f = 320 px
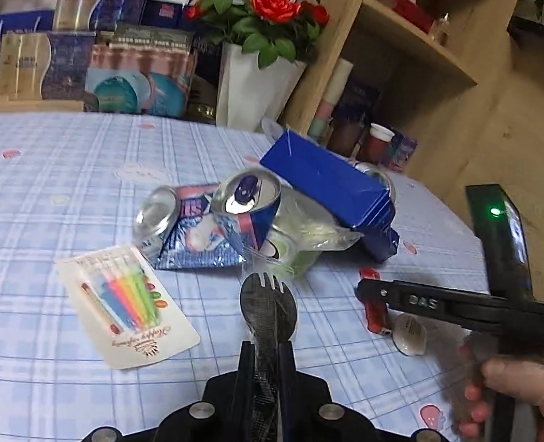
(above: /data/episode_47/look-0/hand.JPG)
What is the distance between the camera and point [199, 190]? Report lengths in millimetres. 274
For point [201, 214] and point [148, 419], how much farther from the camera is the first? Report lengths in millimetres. 114
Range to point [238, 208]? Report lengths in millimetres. 227
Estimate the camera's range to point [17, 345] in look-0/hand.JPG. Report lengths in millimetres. 137
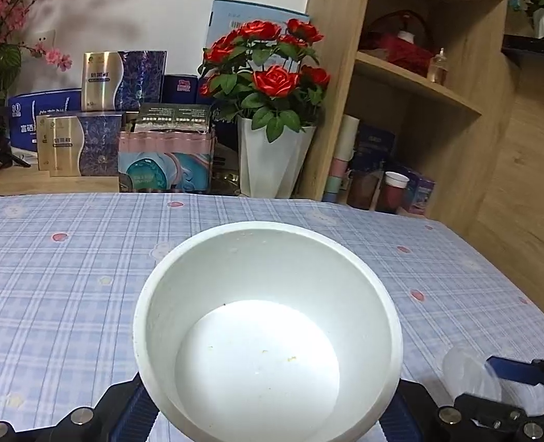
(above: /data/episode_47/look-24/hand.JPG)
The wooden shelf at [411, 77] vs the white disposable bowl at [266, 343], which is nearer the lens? white disposable bowl
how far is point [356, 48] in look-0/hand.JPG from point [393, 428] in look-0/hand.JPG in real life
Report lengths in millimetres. 1001
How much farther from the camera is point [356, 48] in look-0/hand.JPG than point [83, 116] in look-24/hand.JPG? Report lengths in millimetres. 216
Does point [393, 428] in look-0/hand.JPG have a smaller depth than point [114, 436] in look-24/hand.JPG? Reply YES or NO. NO
